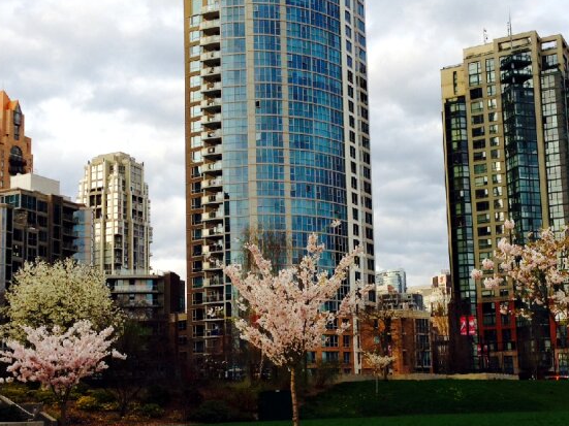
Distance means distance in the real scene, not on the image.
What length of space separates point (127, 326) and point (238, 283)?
4988 cm

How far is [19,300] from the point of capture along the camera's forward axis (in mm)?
72480

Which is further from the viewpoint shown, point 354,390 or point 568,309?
point 354,390

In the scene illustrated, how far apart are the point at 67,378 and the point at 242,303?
42942mm

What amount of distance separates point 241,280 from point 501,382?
162ft

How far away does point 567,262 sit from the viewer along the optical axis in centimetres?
1499

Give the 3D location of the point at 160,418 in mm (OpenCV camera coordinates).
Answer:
(-8854, 14707, 58707)

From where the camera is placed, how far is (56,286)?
7379 cm

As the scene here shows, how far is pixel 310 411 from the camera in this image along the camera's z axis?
58585 millimetres

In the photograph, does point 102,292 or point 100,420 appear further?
point 102,292

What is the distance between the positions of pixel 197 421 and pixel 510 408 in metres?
21.8

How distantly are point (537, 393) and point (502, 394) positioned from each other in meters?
3.85

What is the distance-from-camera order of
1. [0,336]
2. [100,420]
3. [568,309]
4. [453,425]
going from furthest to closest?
[0,336]
[100,420]
[453,425]
[568,309]

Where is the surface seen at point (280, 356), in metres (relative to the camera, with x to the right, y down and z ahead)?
(-0.12, 4.08, 23.34)

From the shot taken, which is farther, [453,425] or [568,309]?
[453,425]

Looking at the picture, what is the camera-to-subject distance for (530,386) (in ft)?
218

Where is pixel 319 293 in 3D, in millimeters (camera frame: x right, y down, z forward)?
(969, 2226, 22688)

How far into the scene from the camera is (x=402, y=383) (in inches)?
2626

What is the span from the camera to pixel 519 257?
16810mm

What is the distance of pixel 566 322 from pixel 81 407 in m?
51.3

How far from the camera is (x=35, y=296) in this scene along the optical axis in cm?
7221

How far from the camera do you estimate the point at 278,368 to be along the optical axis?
63932mm

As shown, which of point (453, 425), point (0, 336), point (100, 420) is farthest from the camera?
point (0, 336)
